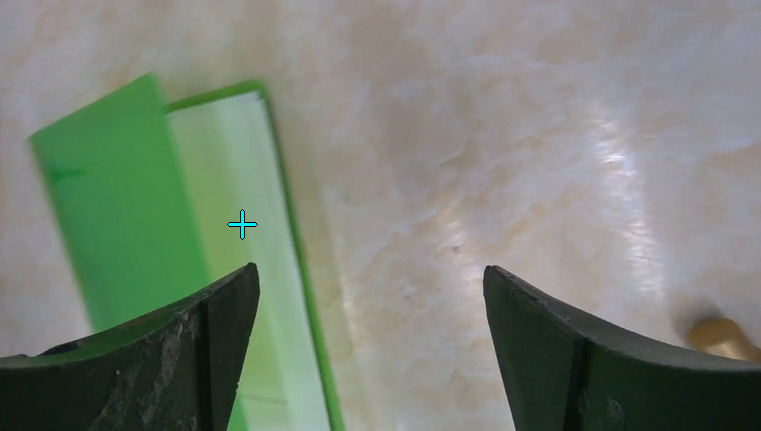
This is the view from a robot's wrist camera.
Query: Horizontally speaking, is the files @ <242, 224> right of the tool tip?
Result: no
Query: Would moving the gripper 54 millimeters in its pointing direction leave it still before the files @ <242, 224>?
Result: yes
